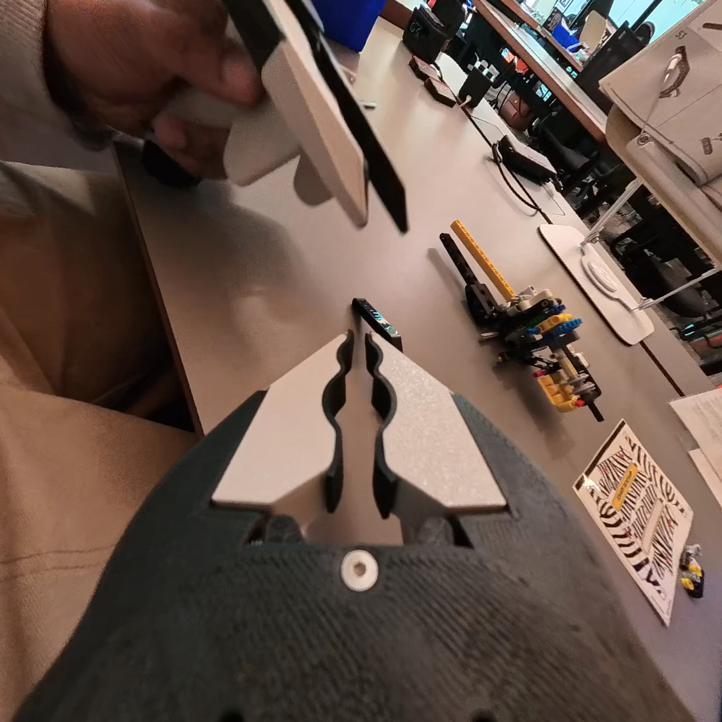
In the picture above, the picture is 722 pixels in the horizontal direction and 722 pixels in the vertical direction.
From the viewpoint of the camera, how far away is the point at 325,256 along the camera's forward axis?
0.234 meters

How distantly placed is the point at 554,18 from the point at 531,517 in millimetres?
6216

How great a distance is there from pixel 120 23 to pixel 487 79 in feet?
2.294

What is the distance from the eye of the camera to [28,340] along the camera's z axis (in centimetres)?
18.2

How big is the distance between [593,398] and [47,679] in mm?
310

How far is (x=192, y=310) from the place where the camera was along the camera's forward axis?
0.549 feet

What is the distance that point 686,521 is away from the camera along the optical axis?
0.949ft

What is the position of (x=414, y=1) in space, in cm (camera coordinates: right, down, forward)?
(12.8, -85.4, 71.9)

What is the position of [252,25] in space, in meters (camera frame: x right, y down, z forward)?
(-0.038, -0.118, 0.106)

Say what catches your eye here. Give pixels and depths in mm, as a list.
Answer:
- beam (375, 322): 205 mm
- striped sticker sheet (637, 511): 264 mm
- part-built lego model (539, 332): 252 mm

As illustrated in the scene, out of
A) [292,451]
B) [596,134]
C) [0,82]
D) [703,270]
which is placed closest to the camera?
[292,451]

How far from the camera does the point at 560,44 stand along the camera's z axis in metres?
3.384

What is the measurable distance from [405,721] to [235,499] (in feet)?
0.146

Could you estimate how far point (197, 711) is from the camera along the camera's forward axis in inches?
1.46

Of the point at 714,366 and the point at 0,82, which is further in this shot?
the point at 714,366

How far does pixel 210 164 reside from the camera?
17.3 centimetres

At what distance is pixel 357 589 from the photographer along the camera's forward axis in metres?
0.050

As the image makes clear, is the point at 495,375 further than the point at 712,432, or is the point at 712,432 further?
the point at 712,432
